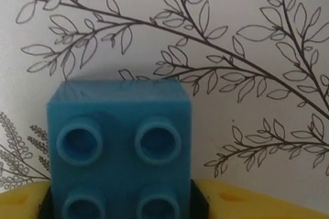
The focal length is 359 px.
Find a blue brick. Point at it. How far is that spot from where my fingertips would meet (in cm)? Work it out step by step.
Where the fingertips would meet: at (123, 196), depth ≈ 9.3 cm
Blue brick: at (121, 153), depth ≈ 8.0 cm
Forward = object depth - fingertip depth = 8.0 - 9.3 = -1.3 cm
Right of the fingertips ≈ -0.1 cm
Down from the fingertips ≈ -1.5 cm
Distance = √(forward² + right² + down²) = √((-1.3)² + (-0.1)² + (-1.5)²) = 2.0 cm
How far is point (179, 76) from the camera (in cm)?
9.5
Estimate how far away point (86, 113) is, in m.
0.08
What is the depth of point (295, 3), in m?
0.09
